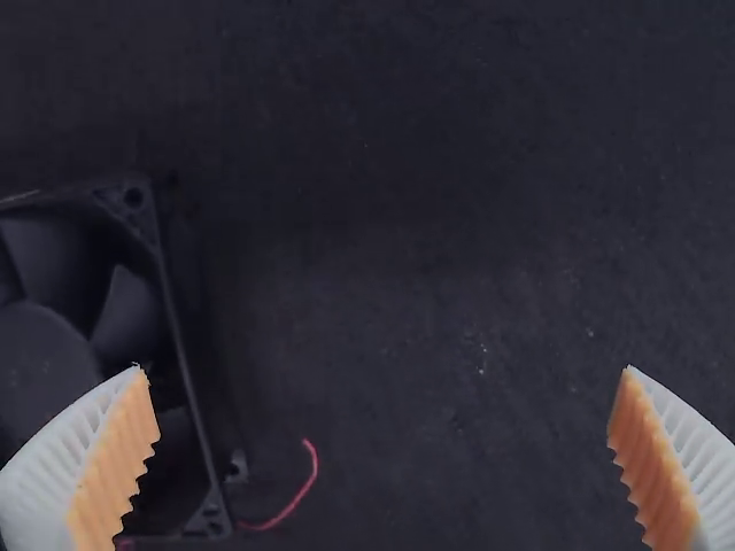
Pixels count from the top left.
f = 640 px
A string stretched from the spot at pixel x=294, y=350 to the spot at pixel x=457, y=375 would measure 4.5 cm.
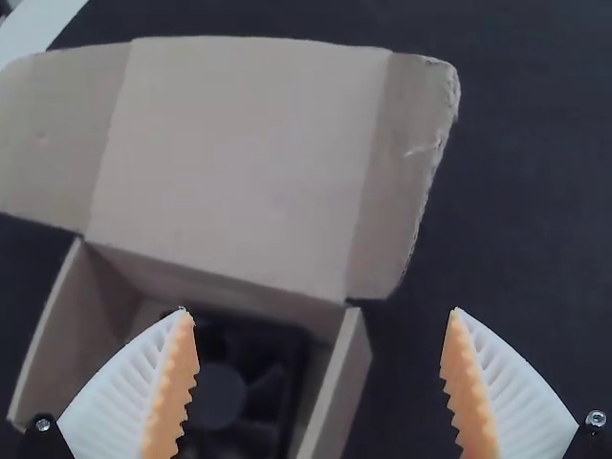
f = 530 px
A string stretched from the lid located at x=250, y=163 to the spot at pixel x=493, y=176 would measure 19.8 cm.
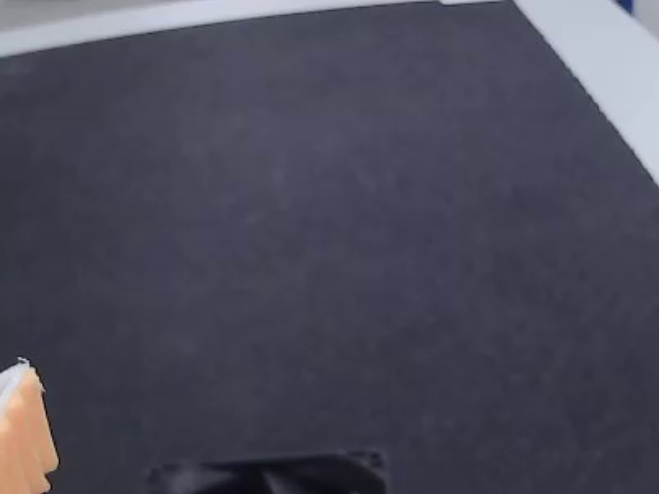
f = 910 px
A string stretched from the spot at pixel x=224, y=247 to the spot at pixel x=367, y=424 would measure 18.5 cm.
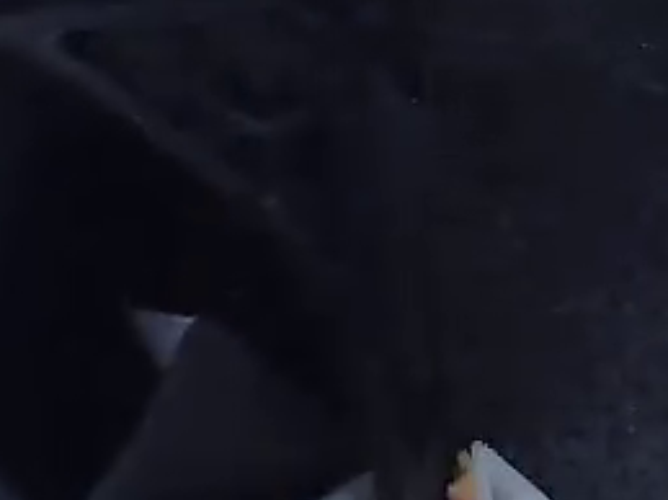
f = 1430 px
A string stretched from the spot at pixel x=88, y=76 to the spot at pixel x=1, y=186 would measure 1.8 cm.
